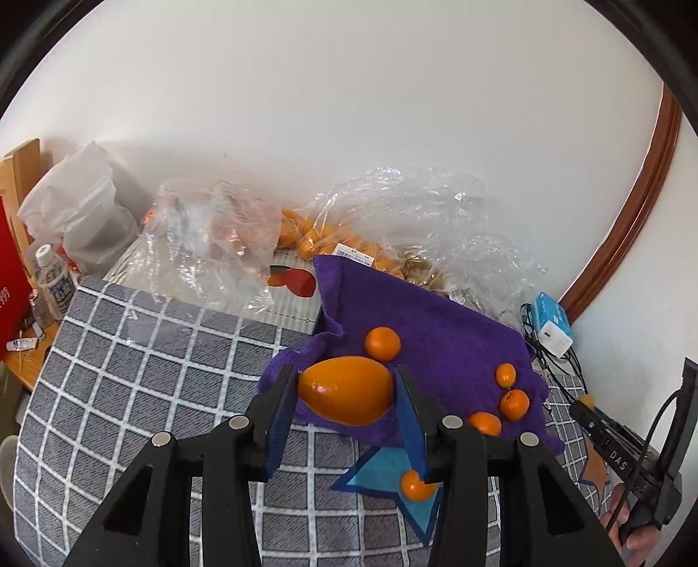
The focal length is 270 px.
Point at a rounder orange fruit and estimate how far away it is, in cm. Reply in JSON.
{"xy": [381, 343], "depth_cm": 27.9}
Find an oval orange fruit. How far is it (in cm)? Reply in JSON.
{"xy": [347, 391], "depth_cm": 10.0}
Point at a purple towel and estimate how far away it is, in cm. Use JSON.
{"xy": [454, 349], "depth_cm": 34.7}
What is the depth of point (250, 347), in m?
0.251
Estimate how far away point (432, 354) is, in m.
0.328
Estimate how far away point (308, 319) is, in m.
0.311
